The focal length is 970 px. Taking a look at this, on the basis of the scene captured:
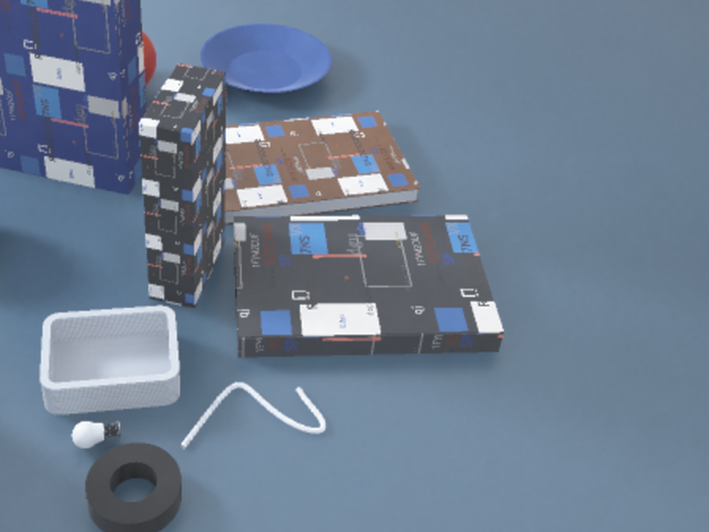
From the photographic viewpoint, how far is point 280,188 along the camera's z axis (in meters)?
0.92

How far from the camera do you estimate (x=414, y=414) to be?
2.492 ft

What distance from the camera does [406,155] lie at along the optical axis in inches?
39.59

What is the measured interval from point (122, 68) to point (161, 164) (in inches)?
6.11

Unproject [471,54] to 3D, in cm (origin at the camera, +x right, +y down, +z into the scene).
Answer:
(14.1, -25.6, 116.8)

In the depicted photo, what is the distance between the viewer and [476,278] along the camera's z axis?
2.770ft

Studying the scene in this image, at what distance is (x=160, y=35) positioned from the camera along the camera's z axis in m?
1.14

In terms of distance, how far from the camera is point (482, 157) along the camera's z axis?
1.02 meters

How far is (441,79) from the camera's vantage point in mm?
1120

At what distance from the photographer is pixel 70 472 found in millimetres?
690

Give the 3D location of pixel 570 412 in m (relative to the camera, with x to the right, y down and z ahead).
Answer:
(0.169, 0.115, 0.776)

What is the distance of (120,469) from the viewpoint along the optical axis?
2.226 ft

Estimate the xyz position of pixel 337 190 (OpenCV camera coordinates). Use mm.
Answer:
(-17, -73, 925)
